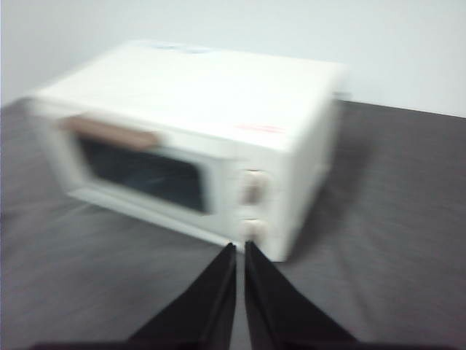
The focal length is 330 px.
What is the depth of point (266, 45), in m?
0.746
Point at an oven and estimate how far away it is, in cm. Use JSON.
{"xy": [197, 138], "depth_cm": 33.8}
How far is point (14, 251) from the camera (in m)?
0.486
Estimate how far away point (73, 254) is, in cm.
47.7
